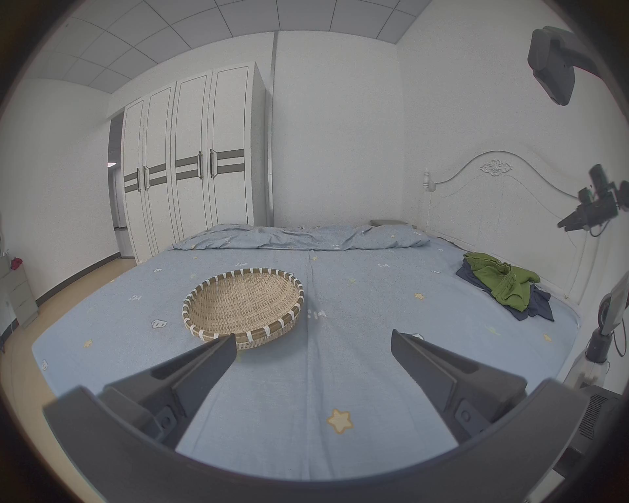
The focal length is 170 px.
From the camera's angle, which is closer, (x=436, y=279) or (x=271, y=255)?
(x=436, y=279)

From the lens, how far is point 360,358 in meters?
0.283

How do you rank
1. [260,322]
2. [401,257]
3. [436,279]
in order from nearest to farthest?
[260,322] < [436,279] < [401,257]

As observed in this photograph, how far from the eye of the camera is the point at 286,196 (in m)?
1.829

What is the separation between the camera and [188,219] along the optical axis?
132.3cm

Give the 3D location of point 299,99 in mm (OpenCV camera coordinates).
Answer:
(-162, -1676, 1469)

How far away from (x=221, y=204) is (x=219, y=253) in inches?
27.32

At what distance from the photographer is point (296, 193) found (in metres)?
1.824

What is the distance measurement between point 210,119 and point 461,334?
193.5 cm

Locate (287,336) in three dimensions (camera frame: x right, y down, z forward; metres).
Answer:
(-0.055, 0.178, 0.335)

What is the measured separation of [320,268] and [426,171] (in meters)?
1.427

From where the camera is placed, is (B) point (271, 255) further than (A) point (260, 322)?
Yes

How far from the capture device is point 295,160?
5.607 ft

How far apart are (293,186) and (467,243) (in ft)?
5.535

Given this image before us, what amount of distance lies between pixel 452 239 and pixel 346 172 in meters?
1.270

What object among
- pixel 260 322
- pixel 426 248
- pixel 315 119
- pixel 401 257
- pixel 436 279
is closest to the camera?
pixel 260 322

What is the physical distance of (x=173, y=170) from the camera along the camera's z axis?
116.0cm

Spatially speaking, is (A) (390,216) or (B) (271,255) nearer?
(B) (271,255)

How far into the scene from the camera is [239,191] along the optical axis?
4.234ft

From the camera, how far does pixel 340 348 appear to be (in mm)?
308

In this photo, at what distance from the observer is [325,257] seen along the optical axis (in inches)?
30.91

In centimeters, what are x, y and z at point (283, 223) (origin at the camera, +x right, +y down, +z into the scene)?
(-35.3, -32.8, 191.9)

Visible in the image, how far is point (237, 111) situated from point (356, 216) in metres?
1.599
